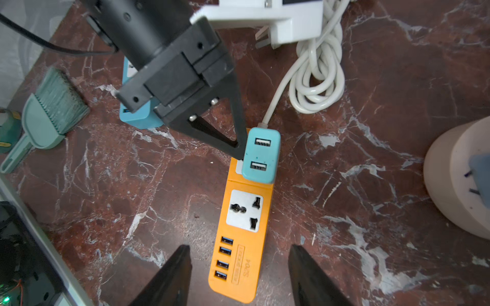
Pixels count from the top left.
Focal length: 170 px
Input: What's the left-right separation from the fingertips to the teal plug @ x=261, y=158?
Output: right: 16 millimeters
Input: How far forward until the jaws are level with the yellow adapter @ x=242, y=226?
Output: 62 millimeters
Input: Which side of the fingers is the yellow adapter @ x=242, y=226 on, and how far over?
Output: right: 2 millimeters
Input: In the gripper's own frame, what's the up/down move from the current aim to the teal plug @ x=261, y=158?
Output: up: 25 millimeters
Input: What's the depth of the teal plug @ x=261, y=158 in this frame?
Output: 134 millimeters
